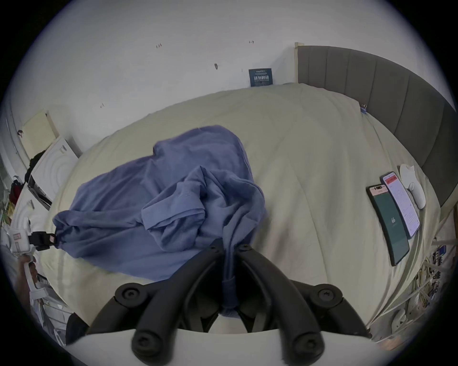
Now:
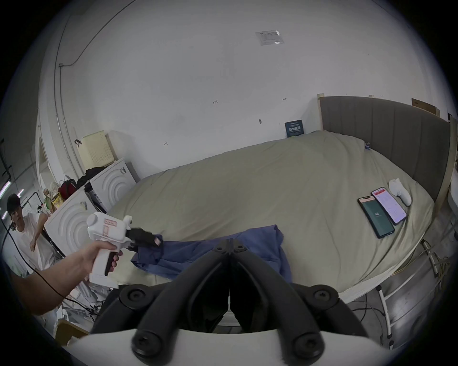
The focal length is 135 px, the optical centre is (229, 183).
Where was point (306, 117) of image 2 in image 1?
[278, 66]
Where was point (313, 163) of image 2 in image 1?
[288, 115]
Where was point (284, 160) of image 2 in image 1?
[242, 110]
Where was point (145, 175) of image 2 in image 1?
[87, 147]
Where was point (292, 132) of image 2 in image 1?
[258, 82]
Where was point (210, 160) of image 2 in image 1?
[148, 118]
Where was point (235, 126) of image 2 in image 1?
[183, 73]
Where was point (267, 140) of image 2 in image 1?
[224, 89]
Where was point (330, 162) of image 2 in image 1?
[314, 117]
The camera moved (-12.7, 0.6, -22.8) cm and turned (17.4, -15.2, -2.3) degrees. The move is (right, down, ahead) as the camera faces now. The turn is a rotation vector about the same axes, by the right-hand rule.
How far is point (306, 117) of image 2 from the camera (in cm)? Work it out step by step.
Same point in image 1: (278, 66)
Lens distortion: too large to triangulate
Depth ≈ 104.8 cm
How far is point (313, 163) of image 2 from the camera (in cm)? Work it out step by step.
Same point in image 1: (288, 115)
Lens distortion: too large to triangulate
Depth ≈ 57.2 cm
